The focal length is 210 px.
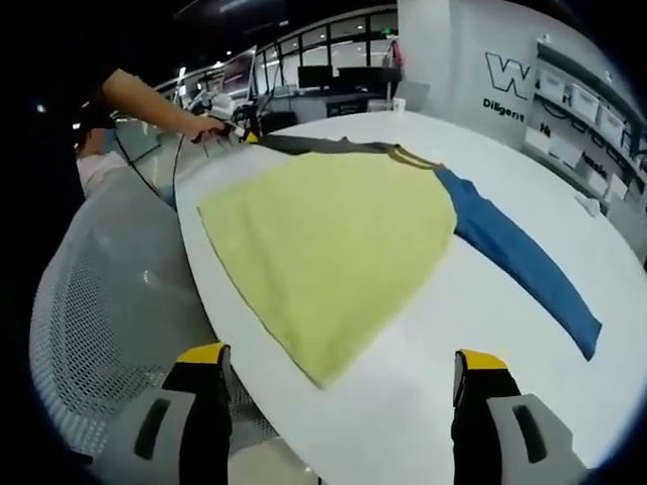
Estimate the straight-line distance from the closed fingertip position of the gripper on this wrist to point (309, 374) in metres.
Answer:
0.056

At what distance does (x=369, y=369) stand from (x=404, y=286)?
8.9cm

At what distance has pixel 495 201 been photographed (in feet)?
1.026

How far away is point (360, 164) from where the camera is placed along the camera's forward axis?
1.309 ft

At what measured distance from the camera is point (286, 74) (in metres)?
4.015

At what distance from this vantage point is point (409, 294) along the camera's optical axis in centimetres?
19.6

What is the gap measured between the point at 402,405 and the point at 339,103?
252.0 cm

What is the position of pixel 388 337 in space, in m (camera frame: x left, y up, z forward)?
(-0.045, -0.073, 0.168)

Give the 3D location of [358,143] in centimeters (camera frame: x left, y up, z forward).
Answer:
(-5.9, 27.6, 49.3)

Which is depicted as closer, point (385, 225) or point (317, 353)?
point (317, 353)

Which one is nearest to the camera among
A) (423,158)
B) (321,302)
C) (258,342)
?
(258,342)

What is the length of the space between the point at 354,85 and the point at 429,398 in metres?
3.519

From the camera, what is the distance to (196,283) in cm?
21.4

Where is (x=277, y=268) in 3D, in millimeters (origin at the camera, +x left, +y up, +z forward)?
(62, -17, 224)

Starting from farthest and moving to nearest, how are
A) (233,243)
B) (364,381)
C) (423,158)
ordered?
1. (423,158)
2. (233,243)
3. (364,381)

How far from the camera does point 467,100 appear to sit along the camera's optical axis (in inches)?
66.05

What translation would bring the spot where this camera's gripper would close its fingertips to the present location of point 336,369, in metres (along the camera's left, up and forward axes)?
(0.011, -0.037, 0.023)

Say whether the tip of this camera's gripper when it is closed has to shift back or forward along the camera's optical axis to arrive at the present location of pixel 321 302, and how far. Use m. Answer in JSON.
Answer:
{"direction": "forward", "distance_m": 0.066}

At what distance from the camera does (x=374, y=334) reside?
0.557 feet

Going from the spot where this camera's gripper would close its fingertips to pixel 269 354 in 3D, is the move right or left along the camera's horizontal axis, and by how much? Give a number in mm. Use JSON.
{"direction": "left", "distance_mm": 67}

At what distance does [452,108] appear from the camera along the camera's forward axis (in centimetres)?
183.6

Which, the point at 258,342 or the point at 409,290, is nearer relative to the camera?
the point at 258,342

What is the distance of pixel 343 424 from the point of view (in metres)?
0.119

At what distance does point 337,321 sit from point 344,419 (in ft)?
0.280

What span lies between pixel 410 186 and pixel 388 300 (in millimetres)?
226

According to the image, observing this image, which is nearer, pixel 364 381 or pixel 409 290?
pixel 364 381

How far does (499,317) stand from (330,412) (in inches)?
7.31
